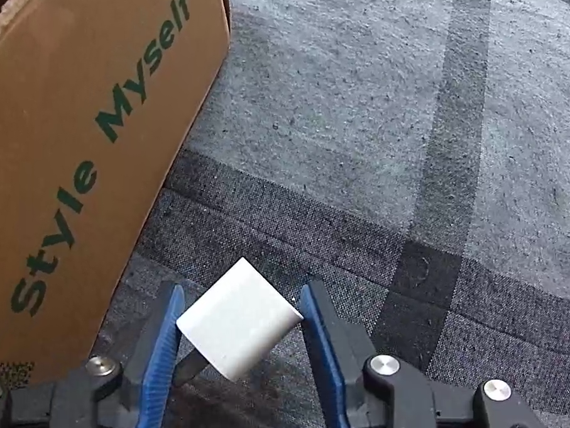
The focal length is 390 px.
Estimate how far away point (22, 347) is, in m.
0.101
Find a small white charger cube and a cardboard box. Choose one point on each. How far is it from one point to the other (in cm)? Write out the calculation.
Small white charger cube: at (241, 316), depth ≈ 10.5 cm
Cardboard box: at (0, 242), depth ≈ 8.6 cm
Difference across the image ≈ 6.6 cm
Depth difference = 10.5 - 8.6 = 1.9 cm
Straight-line distance = √(difference across the image² + depth difference²) = √(6.6² + 1.9²) = 6.9 cm
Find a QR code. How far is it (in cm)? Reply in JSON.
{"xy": [14, 376], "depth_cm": 9.9}
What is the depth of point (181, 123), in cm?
17.2
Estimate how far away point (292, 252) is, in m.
0.159
